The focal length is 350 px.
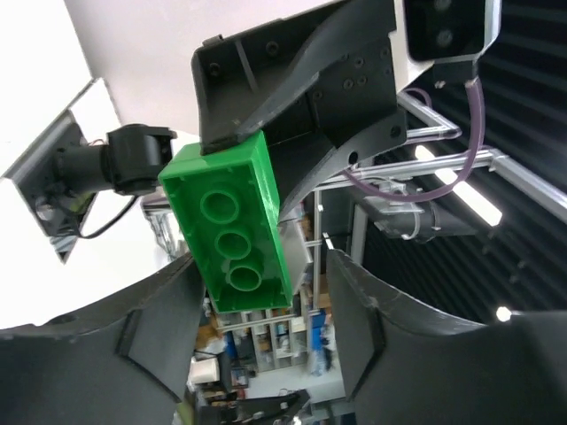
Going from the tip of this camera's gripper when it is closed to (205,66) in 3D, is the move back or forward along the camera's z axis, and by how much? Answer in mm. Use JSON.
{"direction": "forward", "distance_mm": 20}

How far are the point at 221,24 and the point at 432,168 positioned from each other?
59.8 centimetres

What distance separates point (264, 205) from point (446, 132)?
1.072 metres

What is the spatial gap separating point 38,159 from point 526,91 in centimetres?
293.4

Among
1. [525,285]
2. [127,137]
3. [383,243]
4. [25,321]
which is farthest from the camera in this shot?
[383,243]

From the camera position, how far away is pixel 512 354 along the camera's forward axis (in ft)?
0.121

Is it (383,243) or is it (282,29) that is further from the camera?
(383,243)

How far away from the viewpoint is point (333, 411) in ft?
15.491

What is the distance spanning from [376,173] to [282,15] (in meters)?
0.403

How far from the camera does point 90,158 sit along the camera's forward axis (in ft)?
1.437

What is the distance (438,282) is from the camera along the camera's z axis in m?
4.385

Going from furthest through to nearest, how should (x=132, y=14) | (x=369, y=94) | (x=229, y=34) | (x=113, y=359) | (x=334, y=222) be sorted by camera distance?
(x=334, y=222)
(x=229, y=34)
(x=132, y=14)
(x=369, y=94)
(x=113, y=359)

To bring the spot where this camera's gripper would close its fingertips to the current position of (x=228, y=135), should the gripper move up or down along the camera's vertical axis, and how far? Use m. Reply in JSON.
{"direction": "up", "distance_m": 0.044}

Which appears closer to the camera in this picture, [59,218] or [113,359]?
[113,359]

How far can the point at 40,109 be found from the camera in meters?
0.435

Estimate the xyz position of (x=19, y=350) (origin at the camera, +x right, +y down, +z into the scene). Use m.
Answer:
(-0.035, 0.017, 0.045)

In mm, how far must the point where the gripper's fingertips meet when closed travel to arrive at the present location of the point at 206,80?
91

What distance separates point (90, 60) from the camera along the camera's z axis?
648mm

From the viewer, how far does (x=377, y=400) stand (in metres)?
0.076

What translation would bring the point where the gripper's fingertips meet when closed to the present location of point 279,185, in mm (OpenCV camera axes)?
(3, -31, 7)

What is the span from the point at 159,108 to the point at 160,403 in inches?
28.79

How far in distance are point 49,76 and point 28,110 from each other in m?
0.091

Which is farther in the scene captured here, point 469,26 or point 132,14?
point 132,14

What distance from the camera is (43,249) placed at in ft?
1.291

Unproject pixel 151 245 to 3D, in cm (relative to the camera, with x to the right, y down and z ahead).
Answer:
(-32.0, 6.8, 83.0)

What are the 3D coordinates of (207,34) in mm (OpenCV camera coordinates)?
(-150, -354, 663)

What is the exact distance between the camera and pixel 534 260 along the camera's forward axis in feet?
9.133
